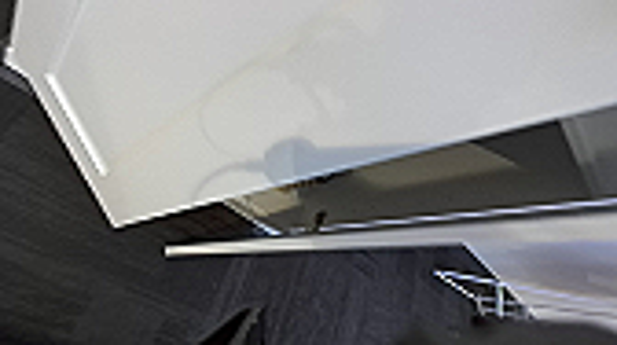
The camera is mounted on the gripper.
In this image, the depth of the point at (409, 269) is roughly 162 cm.
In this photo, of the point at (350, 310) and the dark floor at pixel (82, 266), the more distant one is the point at (350, 310).
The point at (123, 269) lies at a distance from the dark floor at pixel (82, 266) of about 8 cm.
